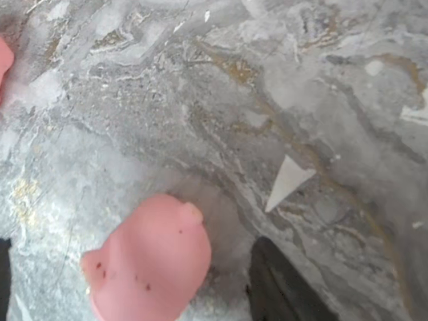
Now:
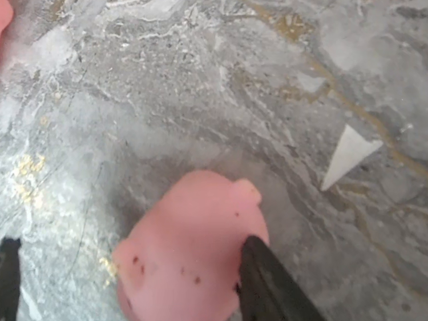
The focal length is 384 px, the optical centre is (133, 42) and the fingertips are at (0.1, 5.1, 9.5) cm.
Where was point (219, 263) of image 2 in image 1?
[167, 273]
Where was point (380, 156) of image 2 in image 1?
[314, 182]
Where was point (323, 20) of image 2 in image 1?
[266, 65]
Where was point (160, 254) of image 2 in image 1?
[119, 263]
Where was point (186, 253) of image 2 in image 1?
[139, 263]
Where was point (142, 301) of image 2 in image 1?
[106, 305]
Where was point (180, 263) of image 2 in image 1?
[134, 272]
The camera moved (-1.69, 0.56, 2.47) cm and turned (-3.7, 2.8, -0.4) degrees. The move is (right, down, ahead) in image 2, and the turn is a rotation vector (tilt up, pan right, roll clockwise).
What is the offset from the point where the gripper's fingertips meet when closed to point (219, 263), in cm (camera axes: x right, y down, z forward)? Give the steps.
Same point in image 1: (167, 273)
Lens distortion: small
Without the rotation = (167, 273) rotated by (3.7, -2.8, 0.4) degrees = (146, 240)
Shift in x = 146 − 219 = -73 px
Pixels from centre = 146 − 133 = 13 px
Depth = (focal length × move right − pixels from centre × move ahead) / shift = (384 × (-1.69) − 13 × 2.47) / (-73) = (-648.96 − 32.11) / (-73) = -681.07 / (-73) = 9.3 cm
Right of the camera ≈ 2.1 cm
Down from the camera ≈ 5.0 cm
Offset = (right, down, depth) − fingertips = (2.1, 5.0, 9.3) − (0.1, 5.1, 9.5) = (2.0, -0.1, -0.2) cm
Between the fingers? maybe
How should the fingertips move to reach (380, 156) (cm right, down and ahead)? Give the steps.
Same point in image 1: (314, 182)
Lens distortion: small
Without the rotation = (314, 182) rotated by (3.7, -2.8, 0.4) degrees = (287, 153)
Shift in x = 287 − 380 = -93 px
Pixels from centre = 287 − 133 = 154 px
Depth = (focal length × move right − pixels from centre × move ahead) / shift = (384 × (-1.69) − 154 × 2.47) / (-93) = (-648.96 − 380.38) / (-93) = -1029.34 / (-93) = 11.1 cm
Right of the camera ≈ 7.2 cm
Down from the camera ≈ 3.1 cm
Offset = (right, down, depth) − fingertips = (7.2, 3.1, 11.1) − (0.1, 5.1, 9.5) = (7.1, -2.0, 1.6) cm
Between the fingers? no
